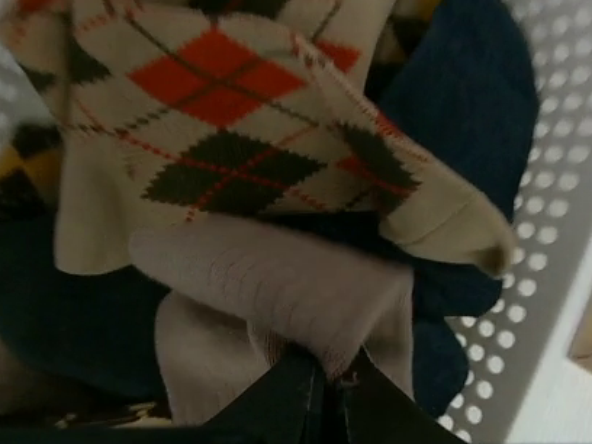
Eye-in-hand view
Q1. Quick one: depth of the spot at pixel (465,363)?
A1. Somewhere near 23.3 cm.

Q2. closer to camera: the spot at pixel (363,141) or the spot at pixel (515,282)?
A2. The nearer one is the spot at pixel (363,141).

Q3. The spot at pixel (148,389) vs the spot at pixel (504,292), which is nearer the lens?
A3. The closer one is the spot at pixel (148,389).

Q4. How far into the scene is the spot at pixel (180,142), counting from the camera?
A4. Roughly 19.7 cm.

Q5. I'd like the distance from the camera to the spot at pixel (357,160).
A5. I'd estimate 20.2 cm.

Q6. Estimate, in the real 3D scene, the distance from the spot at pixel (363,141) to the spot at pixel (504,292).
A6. Around 11.4 cm, point to point.

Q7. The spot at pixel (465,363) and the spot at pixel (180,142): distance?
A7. It comes to 14.5 cm.

